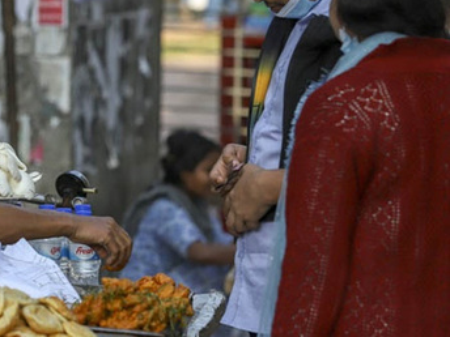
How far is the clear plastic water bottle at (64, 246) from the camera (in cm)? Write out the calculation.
Endpoints: (65, 207), (65, 273)
Physical size ≈ 20.5 cm
Size in the image = 273 - 207 = 66 px
Focal length ≈ 2710 px
Distance from the camera = focal length · physical size / size in the image = 2710 · 20.5 / 66 = 841.7 cm
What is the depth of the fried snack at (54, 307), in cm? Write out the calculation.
Endpoints: (39, 298), (76, 321)
Physical size ≈ 10.8 cm
Size in the image = √((76 - 39)² + (321 - 298)²) = 44 px
Distance from the camera = focal length · physical size / size in the image = 2710 · 10.8 / 44 = 665.2 cm
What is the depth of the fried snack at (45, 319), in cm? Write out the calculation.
Endpoints: (23, 307), (61, 333)
Physical size ≈ 11.4 cm
Size in the image = √((61 - 23)² + (333 - 307)²) = 46 px
Distance from the camera = focal length · physical size / size in the image = 2710 · 11.4 / 46 = 671.6 cm
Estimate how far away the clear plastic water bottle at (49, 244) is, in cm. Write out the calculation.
Endpoints: (52, 204), (47, 258)
Physical size ≈ 16.6 cm
Size in the image = √((52 - 47)² + (258 - 204)²) = 54 px
Distance from the camera = focal length · physical size / size in the image = 2710 · 16.6 / 54 = 833.1 cm
